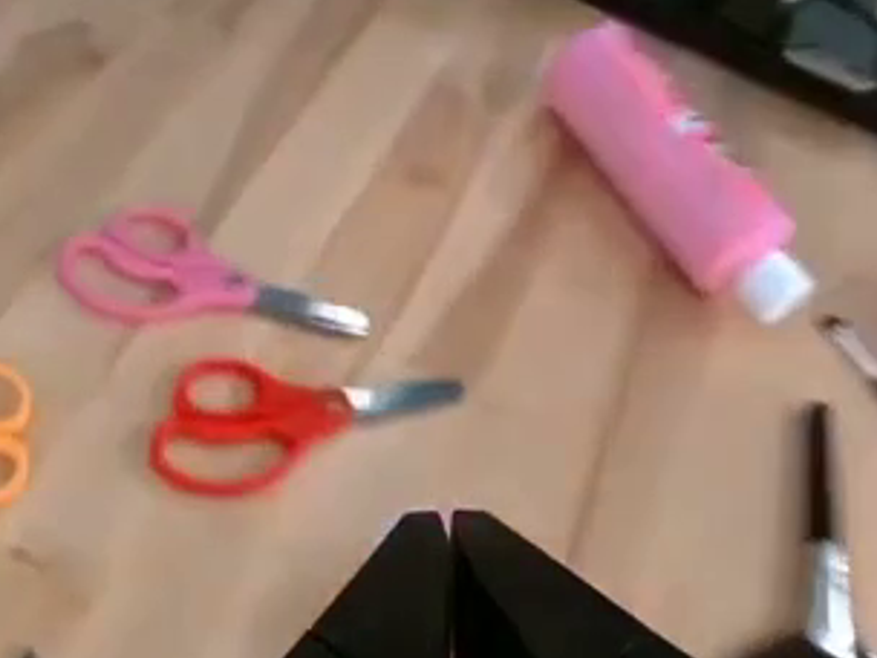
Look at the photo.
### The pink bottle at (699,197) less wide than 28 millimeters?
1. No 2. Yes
1

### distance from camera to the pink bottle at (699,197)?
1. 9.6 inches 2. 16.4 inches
2

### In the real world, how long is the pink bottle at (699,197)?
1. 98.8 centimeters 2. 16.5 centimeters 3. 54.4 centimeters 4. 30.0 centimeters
2

